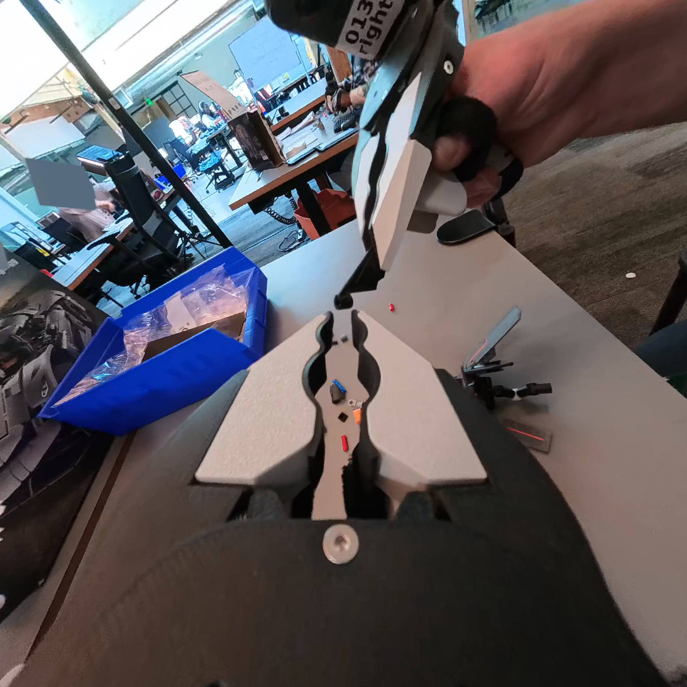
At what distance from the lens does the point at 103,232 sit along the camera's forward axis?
8.785 ft

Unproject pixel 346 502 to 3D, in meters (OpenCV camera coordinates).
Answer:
(0.003, 0.133, 0.241)

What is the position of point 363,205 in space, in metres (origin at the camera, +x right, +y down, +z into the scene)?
(0.012, -0.084, 0.175)

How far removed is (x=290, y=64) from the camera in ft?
14.04

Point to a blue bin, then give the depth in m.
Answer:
(156, 364), 0.345 m

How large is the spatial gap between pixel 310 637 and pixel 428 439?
0.04 metres

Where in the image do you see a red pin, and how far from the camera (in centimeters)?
(390, 307), 36.3 centimeters

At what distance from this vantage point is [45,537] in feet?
1.11

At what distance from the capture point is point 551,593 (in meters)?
0.04

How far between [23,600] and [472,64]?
646 mm

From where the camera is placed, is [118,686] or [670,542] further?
[670,542]

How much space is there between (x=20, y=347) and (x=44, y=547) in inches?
10.08

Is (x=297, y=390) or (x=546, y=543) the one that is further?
(x=297, y=390)

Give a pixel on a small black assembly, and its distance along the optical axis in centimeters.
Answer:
(486, 389), 22.8 centimeters

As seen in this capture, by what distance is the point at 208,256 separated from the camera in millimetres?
3189

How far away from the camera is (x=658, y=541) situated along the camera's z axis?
15.9 centimetres

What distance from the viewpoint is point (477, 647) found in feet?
0.13

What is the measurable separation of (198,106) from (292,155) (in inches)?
196.50

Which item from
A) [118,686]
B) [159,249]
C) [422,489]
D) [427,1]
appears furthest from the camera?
[159,249]

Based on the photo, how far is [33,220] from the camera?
4880 mm
